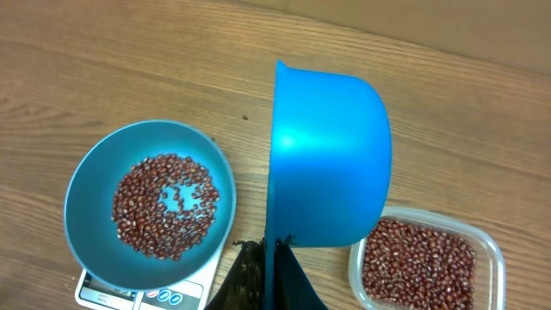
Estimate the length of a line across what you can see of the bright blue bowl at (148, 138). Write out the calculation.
True size ≈ 16.5 cm
Edge pixels: (150, 120), (150, 289)
Size in pixels = 289 - 120 = 169 px
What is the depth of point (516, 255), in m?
0.37
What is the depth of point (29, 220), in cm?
36.1
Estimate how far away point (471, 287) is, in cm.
31.4
